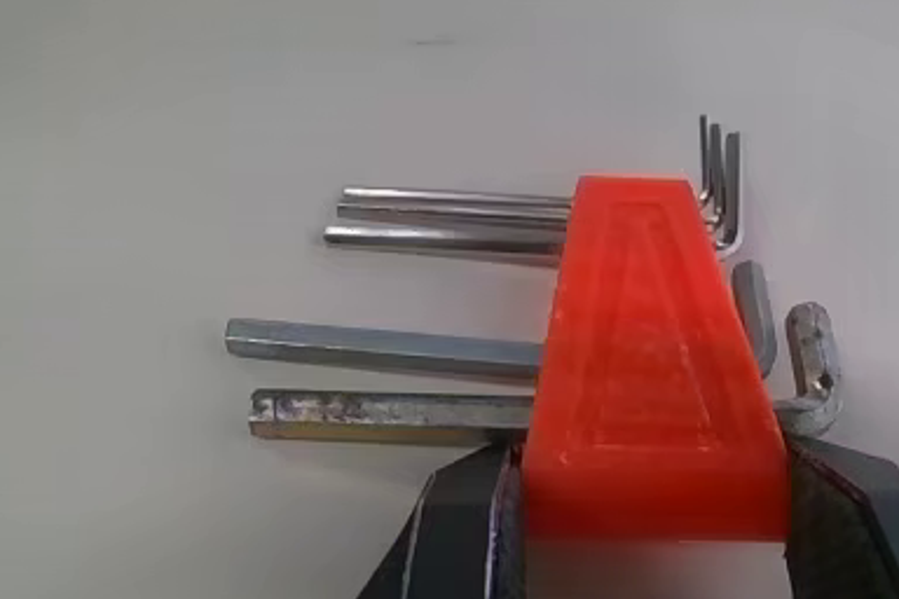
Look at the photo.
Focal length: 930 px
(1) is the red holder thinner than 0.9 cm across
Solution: no
